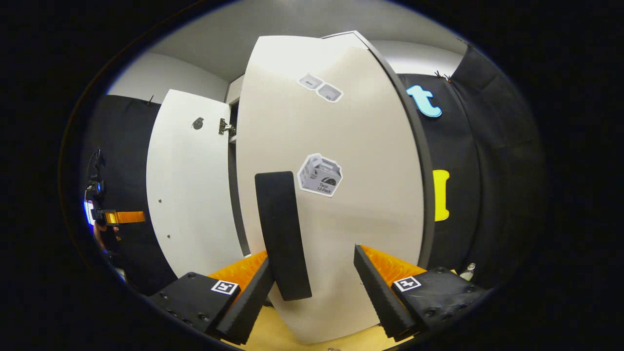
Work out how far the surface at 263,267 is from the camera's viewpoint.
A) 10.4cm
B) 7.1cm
A)
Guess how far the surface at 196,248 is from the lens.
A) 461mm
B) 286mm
B)
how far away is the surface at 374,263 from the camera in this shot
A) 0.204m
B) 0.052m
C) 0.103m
C)
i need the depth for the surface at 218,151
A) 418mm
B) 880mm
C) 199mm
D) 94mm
A)
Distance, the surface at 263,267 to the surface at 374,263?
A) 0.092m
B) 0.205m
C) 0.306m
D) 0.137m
A)
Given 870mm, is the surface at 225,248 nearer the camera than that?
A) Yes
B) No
A)
